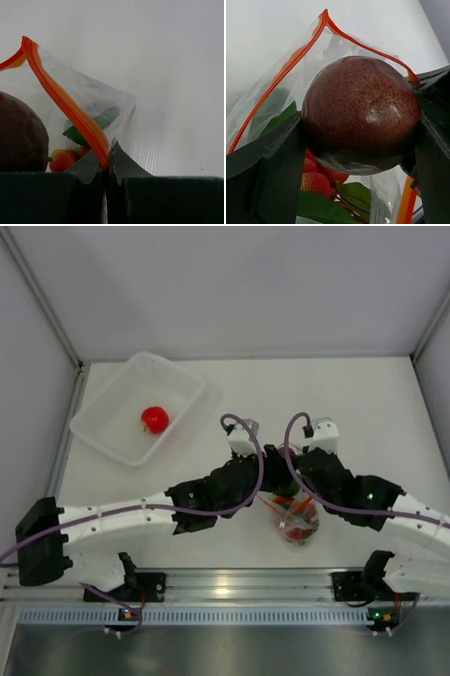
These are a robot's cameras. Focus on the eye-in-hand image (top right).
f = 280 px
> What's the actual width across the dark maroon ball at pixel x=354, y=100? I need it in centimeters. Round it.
5 centimetres
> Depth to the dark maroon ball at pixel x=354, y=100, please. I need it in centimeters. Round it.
12 centimetres
